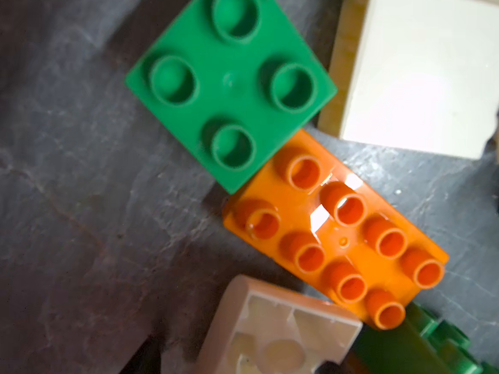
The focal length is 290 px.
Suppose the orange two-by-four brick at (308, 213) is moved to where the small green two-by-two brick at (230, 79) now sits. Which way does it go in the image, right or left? Left.
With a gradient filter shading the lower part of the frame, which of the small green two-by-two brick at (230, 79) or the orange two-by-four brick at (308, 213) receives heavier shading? The orange two-by-four brick.
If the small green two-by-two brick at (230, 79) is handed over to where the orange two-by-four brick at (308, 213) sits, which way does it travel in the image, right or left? Right.
